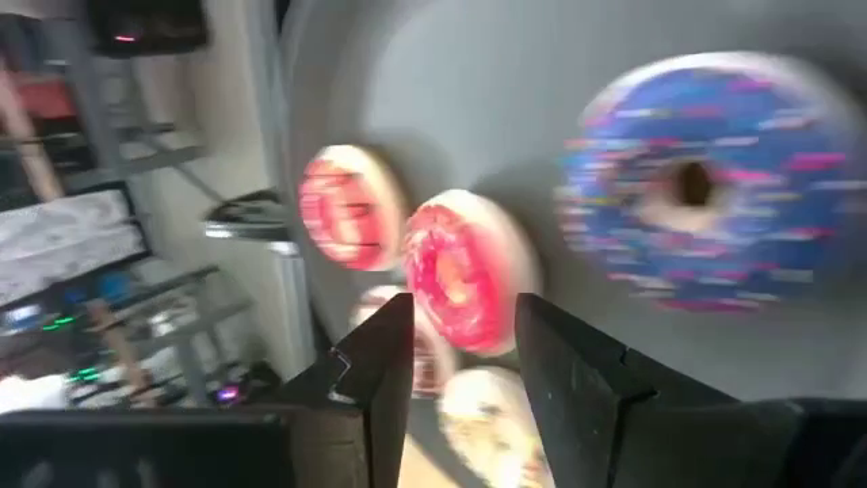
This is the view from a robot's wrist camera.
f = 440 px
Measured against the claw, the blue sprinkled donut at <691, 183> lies right.
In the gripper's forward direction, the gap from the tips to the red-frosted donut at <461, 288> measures 0.014 metres.
